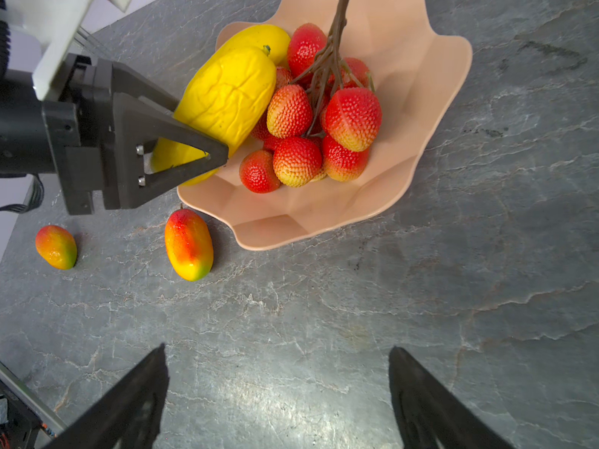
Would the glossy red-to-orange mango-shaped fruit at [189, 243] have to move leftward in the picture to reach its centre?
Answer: No
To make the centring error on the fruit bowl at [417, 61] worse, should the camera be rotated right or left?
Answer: Left
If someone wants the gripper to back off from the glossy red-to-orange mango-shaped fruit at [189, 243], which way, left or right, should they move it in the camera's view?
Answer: Right
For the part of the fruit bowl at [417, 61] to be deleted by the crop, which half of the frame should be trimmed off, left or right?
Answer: Right
